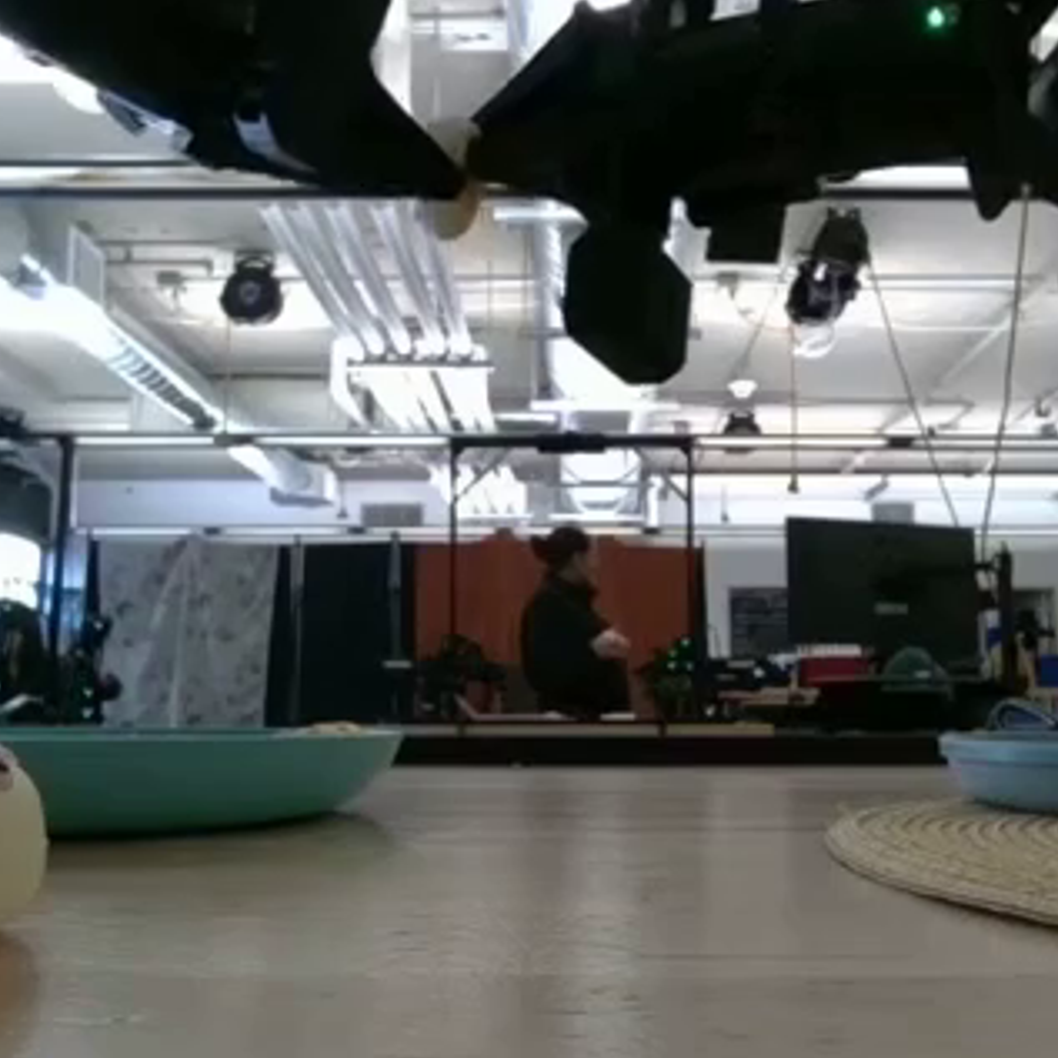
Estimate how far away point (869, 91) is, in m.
0.344
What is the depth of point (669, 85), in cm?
37.1
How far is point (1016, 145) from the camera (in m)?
0.331
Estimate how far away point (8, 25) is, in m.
0.327
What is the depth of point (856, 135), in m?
0.355
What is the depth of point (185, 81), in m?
0.346
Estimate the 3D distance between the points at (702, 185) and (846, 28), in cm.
6.9
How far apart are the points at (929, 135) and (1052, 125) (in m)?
0.046
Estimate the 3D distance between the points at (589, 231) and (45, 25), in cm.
17.4
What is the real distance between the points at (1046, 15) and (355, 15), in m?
0.231
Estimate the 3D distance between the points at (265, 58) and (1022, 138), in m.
0.223
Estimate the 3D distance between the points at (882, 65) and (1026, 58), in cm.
4.5
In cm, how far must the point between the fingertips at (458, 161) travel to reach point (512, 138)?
4.3
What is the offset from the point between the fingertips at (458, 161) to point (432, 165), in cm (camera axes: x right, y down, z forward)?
-0.5, 1.7, -4.0
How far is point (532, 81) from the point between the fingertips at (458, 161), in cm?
5.2
